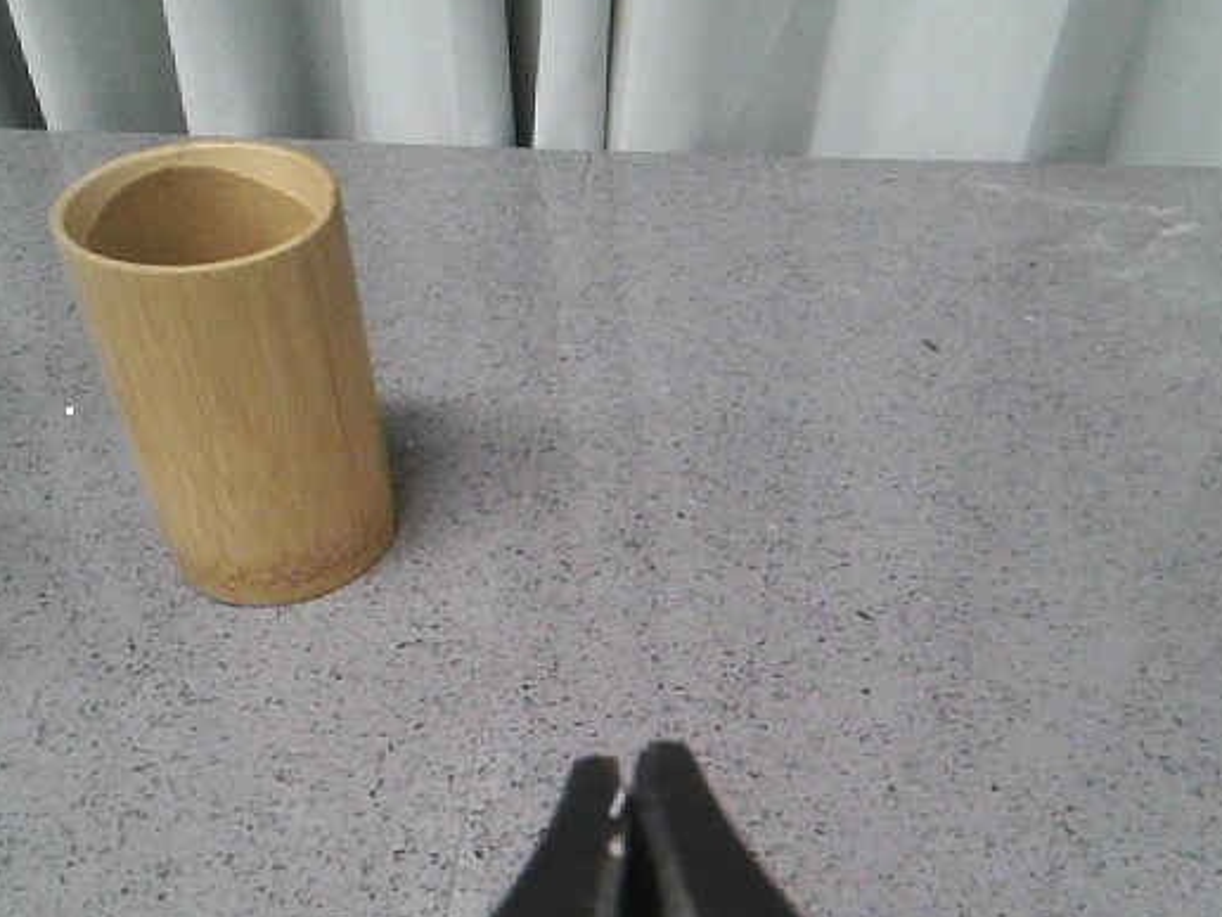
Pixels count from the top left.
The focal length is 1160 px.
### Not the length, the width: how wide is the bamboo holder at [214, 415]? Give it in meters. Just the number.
0.073

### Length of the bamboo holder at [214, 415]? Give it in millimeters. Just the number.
147

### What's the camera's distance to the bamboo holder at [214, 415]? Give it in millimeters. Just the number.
332

